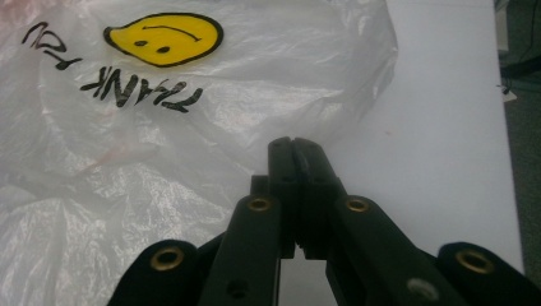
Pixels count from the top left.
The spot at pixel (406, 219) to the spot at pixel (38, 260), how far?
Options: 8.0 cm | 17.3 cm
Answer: 17.3 cm
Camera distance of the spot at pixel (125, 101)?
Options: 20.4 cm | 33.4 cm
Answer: 20.4 cm
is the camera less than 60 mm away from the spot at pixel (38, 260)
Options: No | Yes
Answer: No
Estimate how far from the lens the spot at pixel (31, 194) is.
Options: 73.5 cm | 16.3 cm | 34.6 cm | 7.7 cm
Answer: 16.3 cm
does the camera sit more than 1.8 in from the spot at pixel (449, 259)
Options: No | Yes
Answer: Yes
